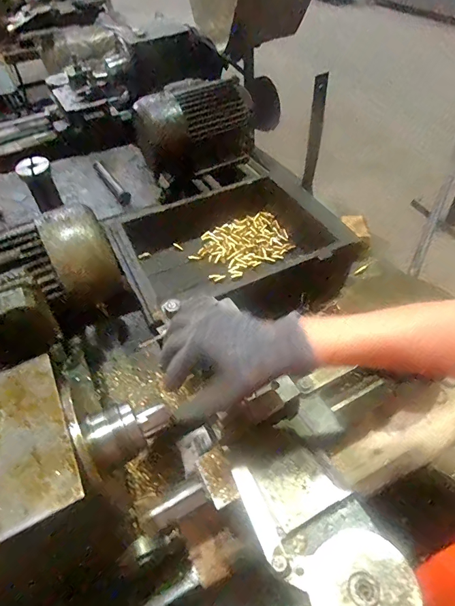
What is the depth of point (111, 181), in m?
0.879
